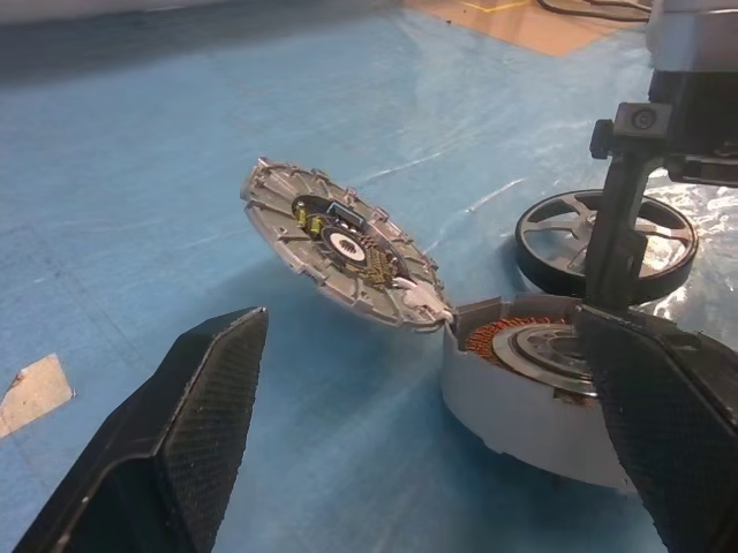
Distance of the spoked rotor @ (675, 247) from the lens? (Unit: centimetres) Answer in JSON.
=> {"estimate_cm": 20.8}
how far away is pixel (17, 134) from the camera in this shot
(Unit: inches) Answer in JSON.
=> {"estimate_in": 11.6}
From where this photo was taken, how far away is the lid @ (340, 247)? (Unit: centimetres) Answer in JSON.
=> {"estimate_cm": 16.8}
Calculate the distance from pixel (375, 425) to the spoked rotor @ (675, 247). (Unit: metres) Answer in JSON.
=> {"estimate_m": 0.160}
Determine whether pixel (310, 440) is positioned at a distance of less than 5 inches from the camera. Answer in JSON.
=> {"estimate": false}
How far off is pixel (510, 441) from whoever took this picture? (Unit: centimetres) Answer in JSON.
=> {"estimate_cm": 13.2}
